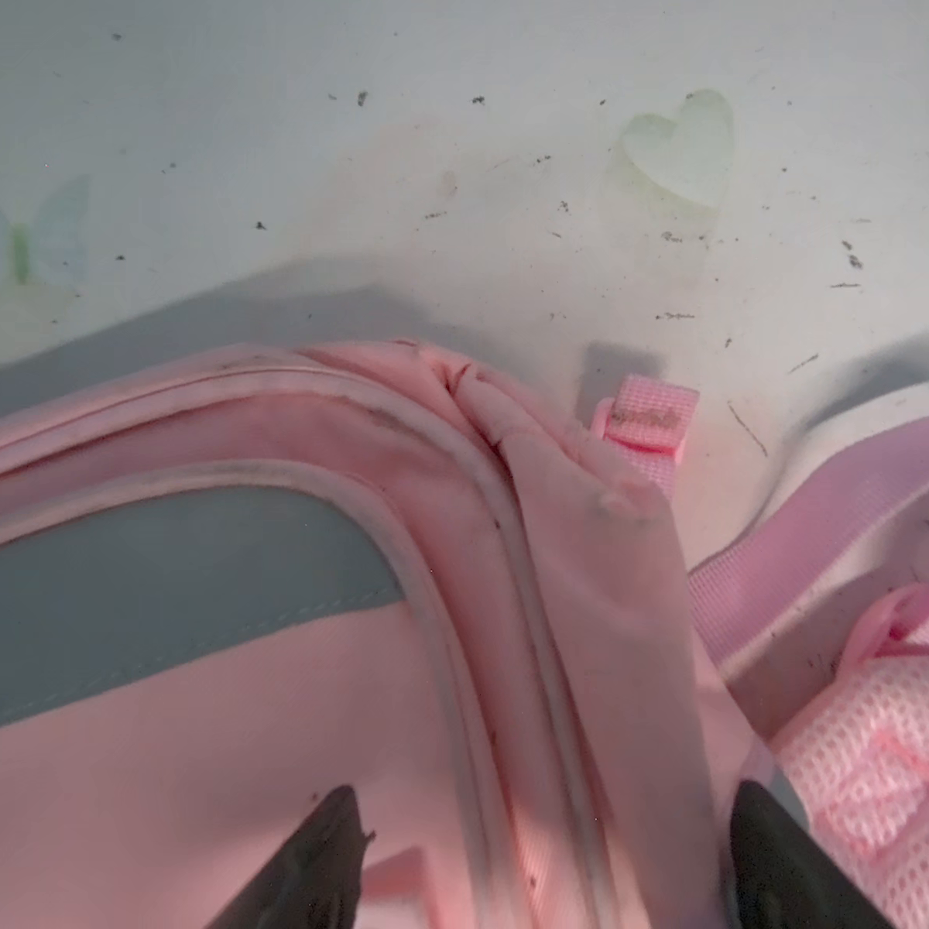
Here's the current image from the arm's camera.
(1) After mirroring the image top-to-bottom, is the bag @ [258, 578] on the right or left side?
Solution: Left.
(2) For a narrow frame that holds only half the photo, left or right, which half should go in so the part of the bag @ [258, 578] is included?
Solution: Left.
